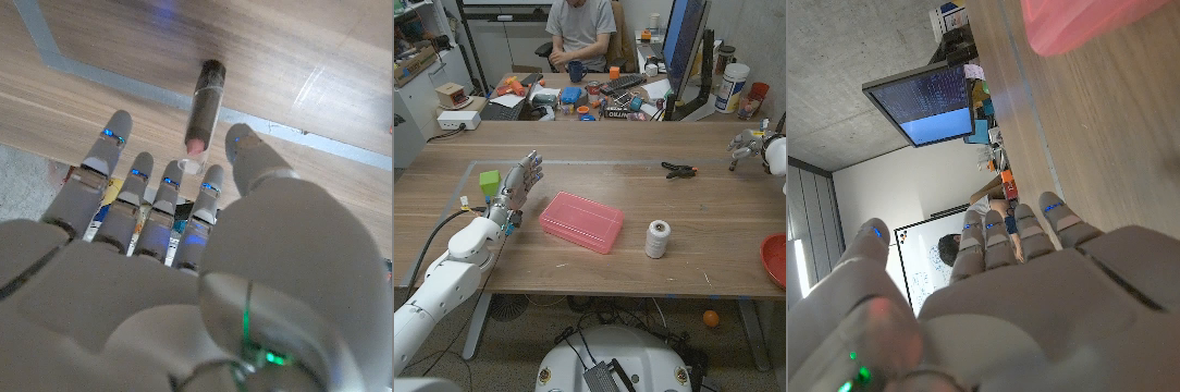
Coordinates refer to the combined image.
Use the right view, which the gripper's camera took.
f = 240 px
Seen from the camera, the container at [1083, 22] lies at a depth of 10.5 centimetres.
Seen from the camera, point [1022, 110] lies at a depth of 38.6 centimetres.
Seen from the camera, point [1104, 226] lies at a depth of 23.9 centimetres.
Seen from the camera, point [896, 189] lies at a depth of 236.6 centimetres.
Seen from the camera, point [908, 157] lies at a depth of 241.3 centimetres.
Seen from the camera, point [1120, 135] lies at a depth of 18.5 centimetres.
